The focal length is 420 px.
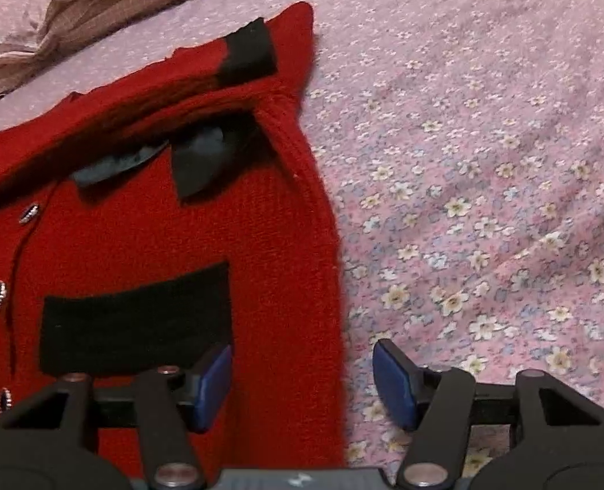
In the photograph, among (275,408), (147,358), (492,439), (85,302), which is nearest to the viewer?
(492,439)

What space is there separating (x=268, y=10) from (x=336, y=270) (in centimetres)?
43.7

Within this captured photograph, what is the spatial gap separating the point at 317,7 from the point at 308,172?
33.0cm

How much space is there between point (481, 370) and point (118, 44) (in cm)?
67.5

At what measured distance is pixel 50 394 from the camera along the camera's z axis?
76 millimetres

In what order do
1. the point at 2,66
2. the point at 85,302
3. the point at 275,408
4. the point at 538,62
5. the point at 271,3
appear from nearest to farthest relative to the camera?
the point at 275,408, the point at 85,302, the point at 538,62, the point at 271,3, the point at 2,66

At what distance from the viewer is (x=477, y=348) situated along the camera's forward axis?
5.65 inches

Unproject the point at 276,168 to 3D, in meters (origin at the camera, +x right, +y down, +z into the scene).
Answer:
(-0.013, -0.040, 0.222)

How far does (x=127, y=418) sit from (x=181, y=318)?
0.101m

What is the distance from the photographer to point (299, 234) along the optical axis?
18.8 centimetres

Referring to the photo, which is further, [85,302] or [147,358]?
[85,302]

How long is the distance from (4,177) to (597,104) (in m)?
0.432

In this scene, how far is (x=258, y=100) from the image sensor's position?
9.96 inches

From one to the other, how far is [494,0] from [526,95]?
0.186m

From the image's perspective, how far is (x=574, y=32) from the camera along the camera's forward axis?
0.871 ft

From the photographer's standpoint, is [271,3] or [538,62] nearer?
[538,62]

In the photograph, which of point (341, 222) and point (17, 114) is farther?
point (17, 114)

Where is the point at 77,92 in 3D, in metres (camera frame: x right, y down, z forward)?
(-0.275, -0.188, 0.448)

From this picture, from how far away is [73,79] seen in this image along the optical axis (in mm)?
535

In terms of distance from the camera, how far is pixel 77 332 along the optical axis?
0.642 feet

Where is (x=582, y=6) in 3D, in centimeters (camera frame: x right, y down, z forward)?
(27.3, -23.3, 29.9)

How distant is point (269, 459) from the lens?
0.135 meters

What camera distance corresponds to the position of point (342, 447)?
13.0cm
